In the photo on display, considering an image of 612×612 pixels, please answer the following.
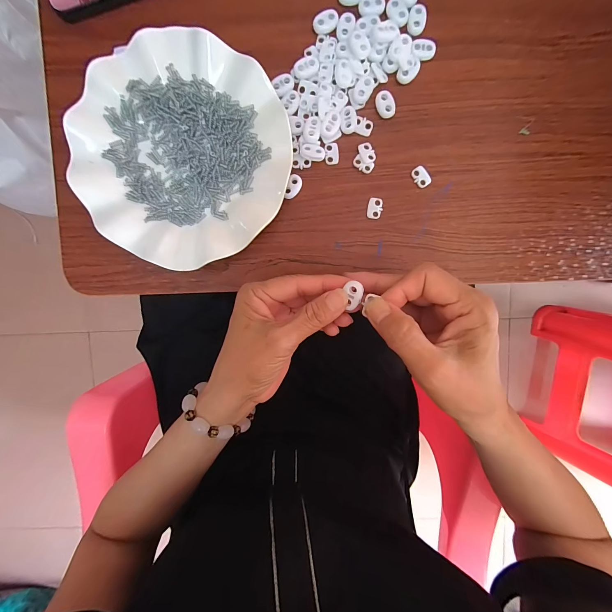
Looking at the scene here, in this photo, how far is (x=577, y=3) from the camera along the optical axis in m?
0.25

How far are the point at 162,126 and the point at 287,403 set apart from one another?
0.31 meters

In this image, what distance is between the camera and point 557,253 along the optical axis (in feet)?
0.88

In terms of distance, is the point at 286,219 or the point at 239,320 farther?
the point at 286,219

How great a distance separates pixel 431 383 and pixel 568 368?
2.431 feet

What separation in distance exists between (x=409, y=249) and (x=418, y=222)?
0.085 feet

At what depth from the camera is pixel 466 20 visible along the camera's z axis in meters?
0.25

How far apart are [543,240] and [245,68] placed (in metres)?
0.31

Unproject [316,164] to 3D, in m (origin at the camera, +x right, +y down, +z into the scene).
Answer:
(0.010, -0.131, 0.262)

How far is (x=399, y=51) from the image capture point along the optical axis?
0.24 meters

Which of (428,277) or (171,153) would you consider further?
(171,153)

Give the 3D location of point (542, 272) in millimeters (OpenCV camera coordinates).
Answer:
(225, -32, 269)

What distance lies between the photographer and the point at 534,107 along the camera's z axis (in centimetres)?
25.8

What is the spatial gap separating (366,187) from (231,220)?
0.417 feet

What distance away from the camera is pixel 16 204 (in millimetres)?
556

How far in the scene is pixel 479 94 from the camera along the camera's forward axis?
257mm

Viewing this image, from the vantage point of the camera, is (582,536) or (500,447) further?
(582,536)

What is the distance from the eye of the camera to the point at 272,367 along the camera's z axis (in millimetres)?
197

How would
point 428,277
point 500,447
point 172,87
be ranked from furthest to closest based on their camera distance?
1. point 172,87
2. point 500,447
3. point 428,277

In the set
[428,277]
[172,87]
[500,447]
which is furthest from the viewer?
[172,87]

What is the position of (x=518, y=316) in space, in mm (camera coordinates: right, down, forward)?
(582, 27, 773)

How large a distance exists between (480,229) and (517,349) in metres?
0.69

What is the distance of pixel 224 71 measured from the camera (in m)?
0.24
